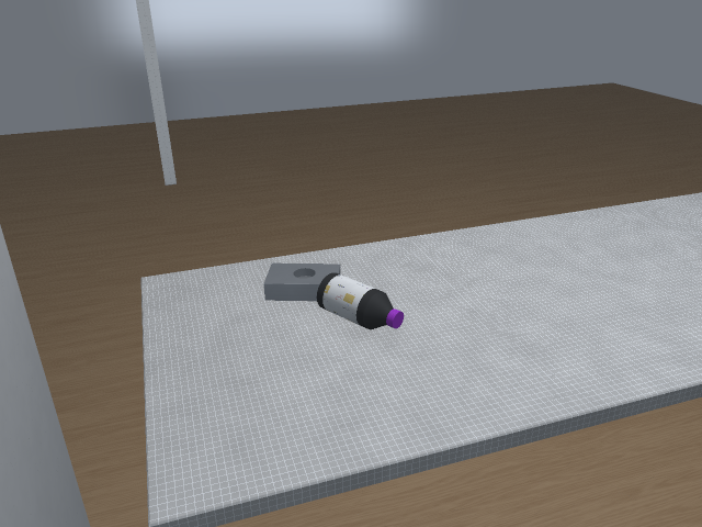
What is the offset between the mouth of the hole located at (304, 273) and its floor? 1.6 cm
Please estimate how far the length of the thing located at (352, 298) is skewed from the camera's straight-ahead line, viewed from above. 48°
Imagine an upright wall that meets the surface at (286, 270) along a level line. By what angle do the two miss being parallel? 90°
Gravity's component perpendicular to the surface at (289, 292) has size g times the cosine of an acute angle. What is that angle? 90°
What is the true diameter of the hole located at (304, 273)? 4.1 cm
